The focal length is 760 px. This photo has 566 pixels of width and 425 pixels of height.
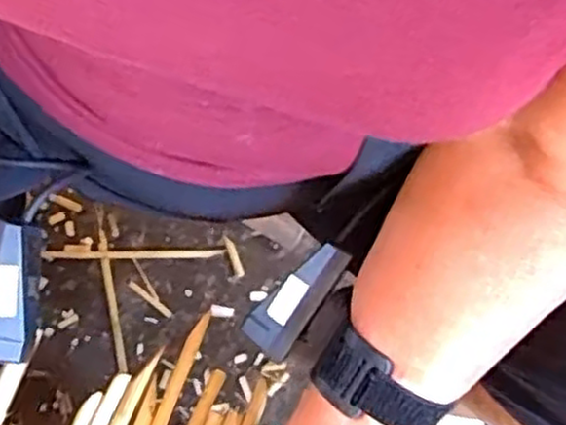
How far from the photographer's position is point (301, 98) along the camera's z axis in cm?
27.2

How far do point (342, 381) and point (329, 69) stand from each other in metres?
0.166

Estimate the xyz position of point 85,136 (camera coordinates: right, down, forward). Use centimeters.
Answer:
(-10.4, -4.0, 39.5)

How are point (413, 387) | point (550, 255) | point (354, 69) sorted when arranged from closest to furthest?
point (354, 69)
point (550, 255)
point (413, 387)

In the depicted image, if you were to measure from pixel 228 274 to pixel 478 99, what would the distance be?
52.7cm

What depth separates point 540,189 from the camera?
0.316 metres

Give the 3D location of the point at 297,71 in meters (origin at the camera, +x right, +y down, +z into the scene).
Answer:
(0.005, -0.048, 0.258)

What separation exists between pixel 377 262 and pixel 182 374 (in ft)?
0.564

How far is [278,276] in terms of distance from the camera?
754 mm

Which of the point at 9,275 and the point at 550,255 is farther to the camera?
the point at 9,275

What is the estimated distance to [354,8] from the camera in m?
0.231

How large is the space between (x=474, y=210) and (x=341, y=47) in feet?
0.400

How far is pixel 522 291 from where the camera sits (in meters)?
0.330

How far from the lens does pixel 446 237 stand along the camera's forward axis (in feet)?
1.111

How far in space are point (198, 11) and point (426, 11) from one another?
0.074 metres

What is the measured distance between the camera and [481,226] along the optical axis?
1.084 ft

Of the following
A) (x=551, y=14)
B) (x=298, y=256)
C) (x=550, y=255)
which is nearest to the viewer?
(x=551, y=14)

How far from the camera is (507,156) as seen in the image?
0.326 metres

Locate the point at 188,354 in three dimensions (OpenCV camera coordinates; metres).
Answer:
(-0.060, 0.089, 0.475)

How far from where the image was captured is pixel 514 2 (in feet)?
0.689

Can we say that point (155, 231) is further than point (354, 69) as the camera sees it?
Yes

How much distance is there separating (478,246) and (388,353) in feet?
0.213

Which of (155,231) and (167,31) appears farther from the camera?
(155,231)
